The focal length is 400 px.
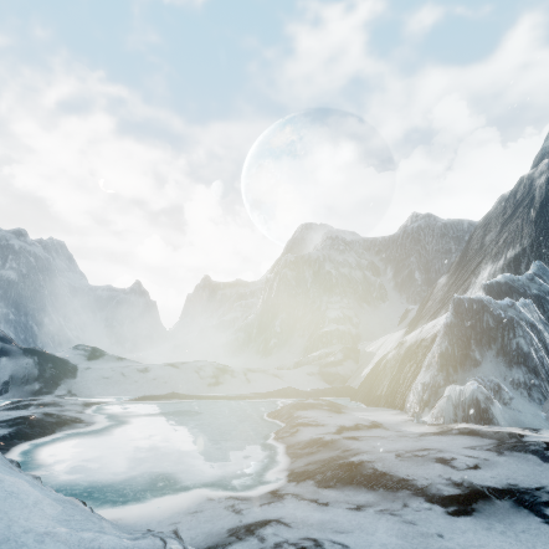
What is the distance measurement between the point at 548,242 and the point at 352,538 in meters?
38.7

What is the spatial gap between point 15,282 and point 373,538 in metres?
82.1

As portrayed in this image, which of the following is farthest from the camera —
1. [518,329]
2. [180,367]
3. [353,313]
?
[353,313]

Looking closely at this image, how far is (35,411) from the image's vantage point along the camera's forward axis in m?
21.1

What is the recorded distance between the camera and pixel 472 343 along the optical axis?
24.9 meters

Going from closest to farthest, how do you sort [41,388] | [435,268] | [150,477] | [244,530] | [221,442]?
[244,530], [150,477], [221,442], [41,388], [435,268]

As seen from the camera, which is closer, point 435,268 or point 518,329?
point 518,329

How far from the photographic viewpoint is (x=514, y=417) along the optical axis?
19.4 m

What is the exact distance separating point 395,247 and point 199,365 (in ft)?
171

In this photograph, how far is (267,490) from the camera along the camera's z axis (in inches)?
434

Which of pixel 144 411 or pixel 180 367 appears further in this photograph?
pixel 180 367

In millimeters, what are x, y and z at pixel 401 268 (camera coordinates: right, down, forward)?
(23484, -815, 75705)

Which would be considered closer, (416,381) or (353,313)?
(416,381)

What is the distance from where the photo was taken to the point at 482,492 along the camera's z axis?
30.7ft

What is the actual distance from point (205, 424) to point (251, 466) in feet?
29.7

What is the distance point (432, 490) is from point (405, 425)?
12.3m

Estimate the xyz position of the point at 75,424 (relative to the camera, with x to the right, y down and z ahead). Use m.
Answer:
(-9.98, 7.51, 19.05)

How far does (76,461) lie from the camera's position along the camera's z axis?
14.1m

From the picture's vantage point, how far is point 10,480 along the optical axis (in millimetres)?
6742

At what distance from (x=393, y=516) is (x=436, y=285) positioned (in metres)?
42.9

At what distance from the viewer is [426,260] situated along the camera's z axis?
244 ft

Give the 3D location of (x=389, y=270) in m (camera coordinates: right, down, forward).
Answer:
(21.94, -0.61, 78.30)

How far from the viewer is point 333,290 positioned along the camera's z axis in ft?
230
